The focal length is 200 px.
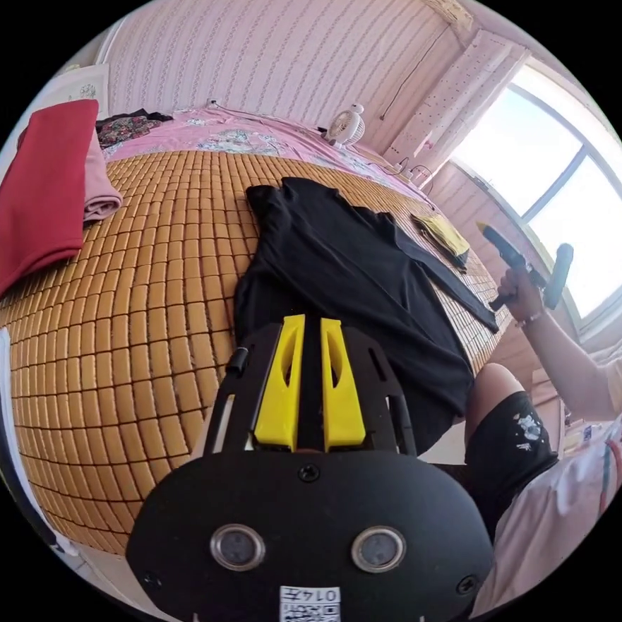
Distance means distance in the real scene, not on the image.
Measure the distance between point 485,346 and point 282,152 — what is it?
2.825 feet

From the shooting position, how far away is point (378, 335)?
0.881 ft

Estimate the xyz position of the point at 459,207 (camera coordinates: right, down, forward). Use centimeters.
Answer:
(116.7, -83.0, 119.1)

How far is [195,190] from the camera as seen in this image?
0.297 metres

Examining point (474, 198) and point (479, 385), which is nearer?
point (479, 385)

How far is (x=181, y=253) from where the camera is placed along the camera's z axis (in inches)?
8.98

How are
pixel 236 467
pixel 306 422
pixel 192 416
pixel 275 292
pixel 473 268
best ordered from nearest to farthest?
pixel 236 467 < pixel 192 416 < pixel 306 422 < pixel 275 292 < pixel 473 268

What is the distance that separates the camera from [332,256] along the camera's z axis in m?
0.314

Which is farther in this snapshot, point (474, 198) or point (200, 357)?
point (474, 198)

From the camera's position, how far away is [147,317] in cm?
17.2

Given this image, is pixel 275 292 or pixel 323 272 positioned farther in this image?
pixel 323 272

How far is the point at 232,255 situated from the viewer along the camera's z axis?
0.851 feet

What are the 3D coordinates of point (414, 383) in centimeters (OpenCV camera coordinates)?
(14.5, 10.1, 24.7)

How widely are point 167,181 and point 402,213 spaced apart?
2.288 ft

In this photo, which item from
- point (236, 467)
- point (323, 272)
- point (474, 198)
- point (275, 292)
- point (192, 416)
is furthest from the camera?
point (474, 198)

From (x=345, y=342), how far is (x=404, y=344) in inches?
8.61

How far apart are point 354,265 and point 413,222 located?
47.4 centimetres

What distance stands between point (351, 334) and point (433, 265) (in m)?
0.482

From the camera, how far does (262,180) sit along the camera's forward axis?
1.303 feet

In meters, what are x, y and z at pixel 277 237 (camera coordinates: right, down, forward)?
(-0.050, -0.108, 0.282)

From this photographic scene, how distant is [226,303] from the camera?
8.52 inches

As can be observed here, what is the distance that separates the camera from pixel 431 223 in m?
0.612

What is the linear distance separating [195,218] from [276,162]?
36.6cm
